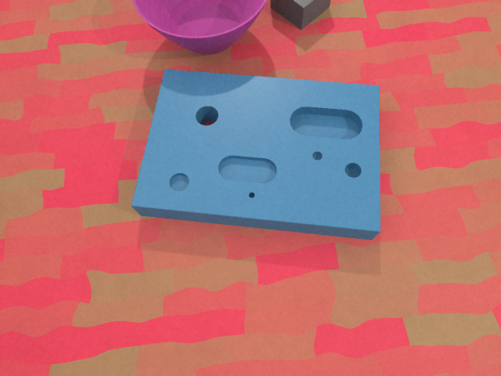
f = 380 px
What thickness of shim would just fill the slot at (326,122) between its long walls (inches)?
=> 1.2 inches
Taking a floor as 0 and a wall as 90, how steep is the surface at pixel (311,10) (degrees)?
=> 90 degrees
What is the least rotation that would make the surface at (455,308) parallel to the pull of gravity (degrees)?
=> 90 degrees
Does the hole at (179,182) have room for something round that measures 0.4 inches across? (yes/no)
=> Yes
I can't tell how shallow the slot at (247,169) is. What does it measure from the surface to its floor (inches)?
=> 0.2 inches
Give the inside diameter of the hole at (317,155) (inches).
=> 0.3 inches
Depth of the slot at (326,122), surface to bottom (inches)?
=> 0.5 inches
